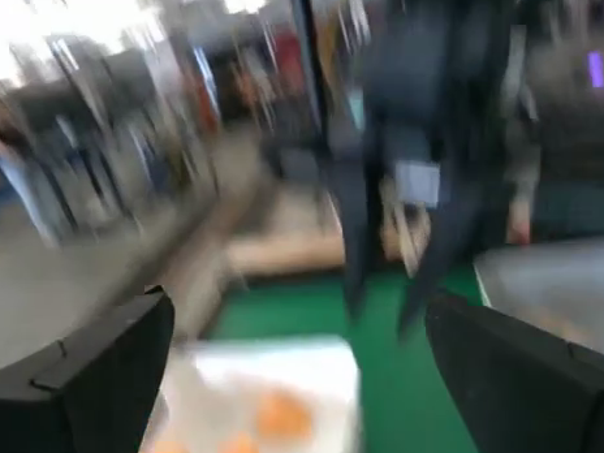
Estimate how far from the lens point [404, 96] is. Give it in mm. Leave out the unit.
191
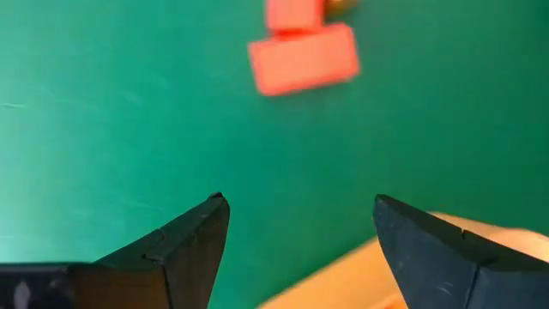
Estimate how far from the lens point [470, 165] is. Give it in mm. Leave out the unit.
220
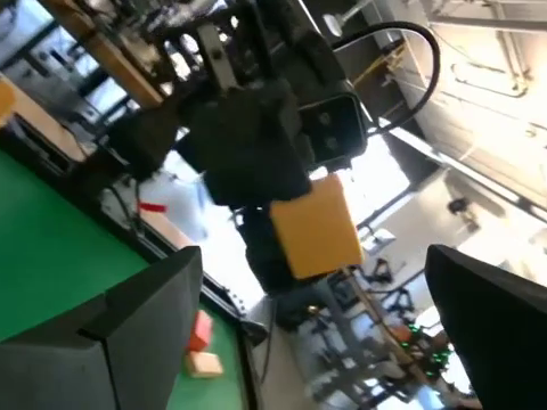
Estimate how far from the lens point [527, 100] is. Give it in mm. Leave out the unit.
3255
